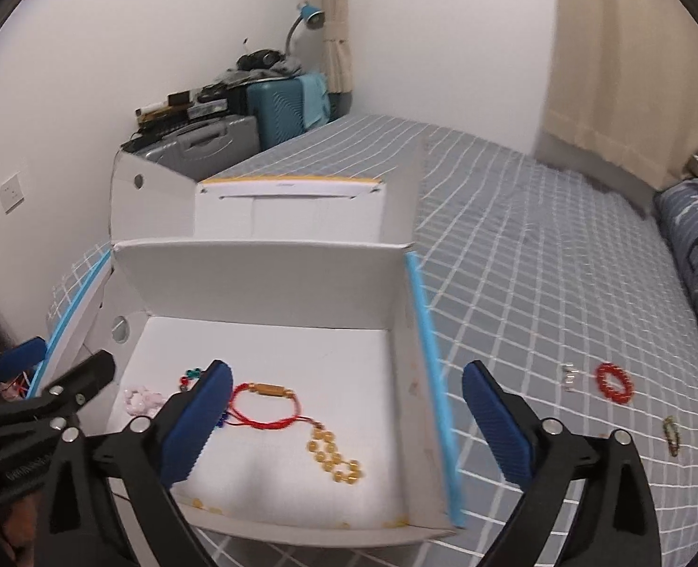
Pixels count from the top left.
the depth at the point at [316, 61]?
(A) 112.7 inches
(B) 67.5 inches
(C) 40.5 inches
C
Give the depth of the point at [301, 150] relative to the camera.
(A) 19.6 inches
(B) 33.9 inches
B
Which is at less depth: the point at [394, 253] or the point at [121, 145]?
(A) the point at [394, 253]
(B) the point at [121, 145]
A
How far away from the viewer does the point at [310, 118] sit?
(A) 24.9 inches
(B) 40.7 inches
B
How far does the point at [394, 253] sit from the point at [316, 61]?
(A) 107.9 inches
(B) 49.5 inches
B
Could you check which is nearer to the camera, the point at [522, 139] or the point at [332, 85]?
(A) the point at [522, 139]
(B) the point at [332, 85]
A
